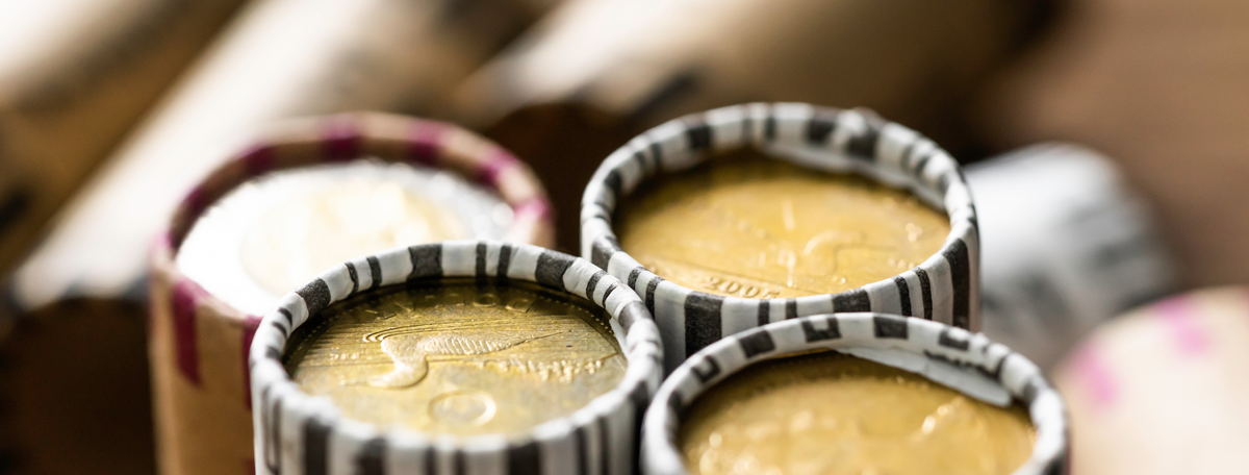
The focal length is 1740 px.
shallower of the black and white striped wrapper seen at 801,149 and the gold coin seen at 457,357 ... gold coin
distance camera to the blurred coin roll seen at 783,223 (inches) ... 5.3
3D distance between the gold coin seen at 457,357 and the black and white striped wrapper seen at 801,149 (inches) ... 1.5
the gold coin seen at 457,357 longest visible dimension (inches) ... 0.9
